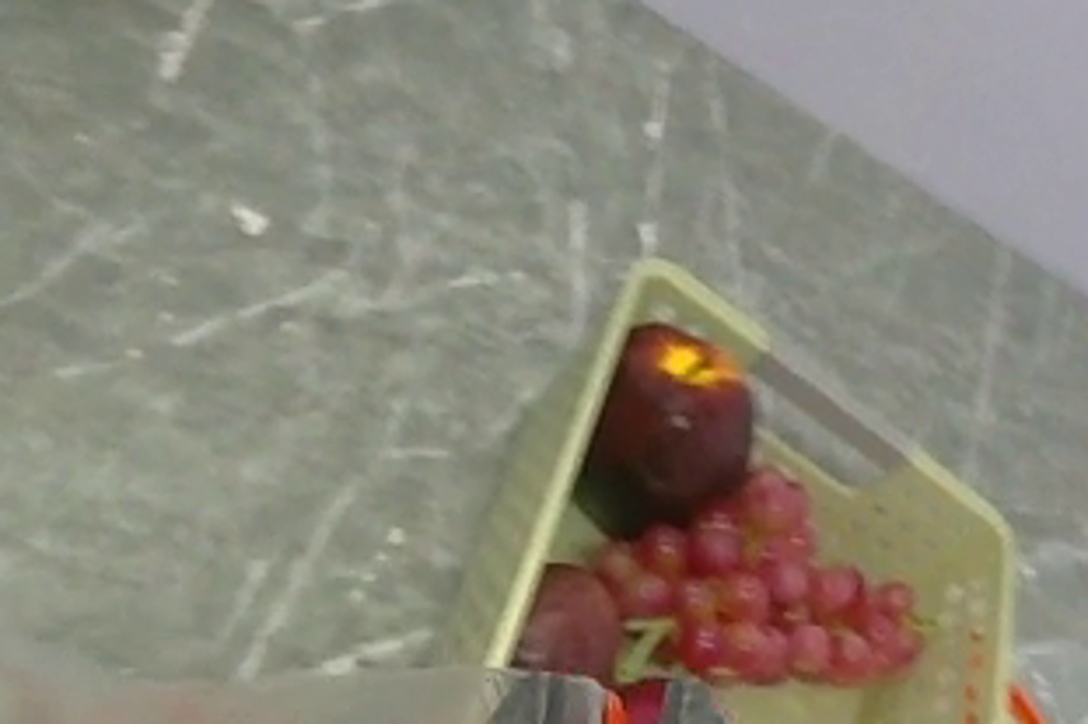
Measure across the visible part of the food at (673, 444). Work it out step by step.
Actual size: about 7.4 cm
Edge pixels: (645, 530), (707, 344)
Apparent size = sqrt((707 - 645)^2 + (530 - 344)^2) = 196 px
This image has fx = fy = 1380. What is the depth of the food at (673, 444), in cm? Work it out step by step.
Distance = focal length * actual size / apparent size = 1380 * 7.4 / 196 = 52.1 cm
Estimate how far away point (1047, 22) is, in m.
0.742
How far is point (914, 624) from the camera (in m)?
0.594
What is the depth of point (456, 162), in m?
0.601
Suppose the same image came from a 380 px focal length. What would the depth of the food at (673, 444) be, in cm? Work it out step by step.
Distance = focal length * actual size / apparent size = 380 * 7.4 / 196 = 14.3 cm
